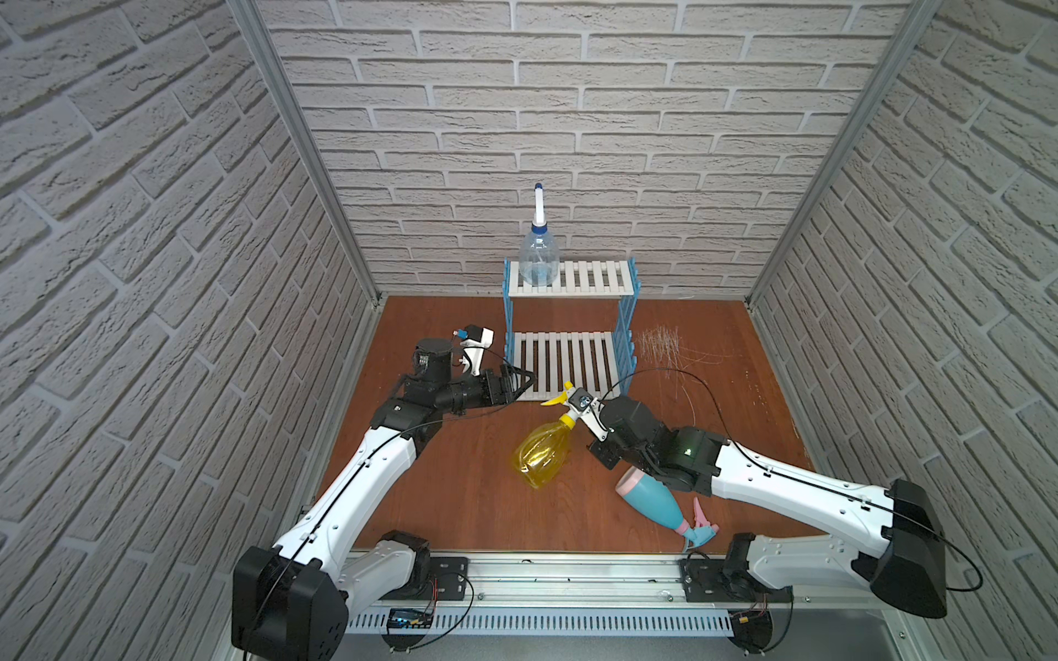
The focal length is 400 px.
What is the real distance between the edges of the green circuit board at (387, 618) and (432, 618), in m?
0.086
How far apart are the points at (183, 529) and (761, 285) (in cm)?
141.7
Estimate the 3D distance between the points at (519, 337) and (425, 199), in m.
0.435
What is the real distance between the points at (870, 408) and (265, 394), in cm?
122.2
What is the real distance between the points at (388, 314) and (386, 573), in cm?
77.5
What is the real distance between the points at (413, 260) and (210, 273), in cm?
55.8
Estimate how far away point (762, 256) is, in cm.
115.5
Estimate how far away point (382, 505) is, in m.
0.508
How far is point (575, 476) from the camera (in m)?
0.882
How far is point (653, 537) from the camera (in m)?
0.810
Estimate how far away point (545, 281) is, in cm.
87.8
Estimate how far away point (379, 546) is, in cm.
62.9
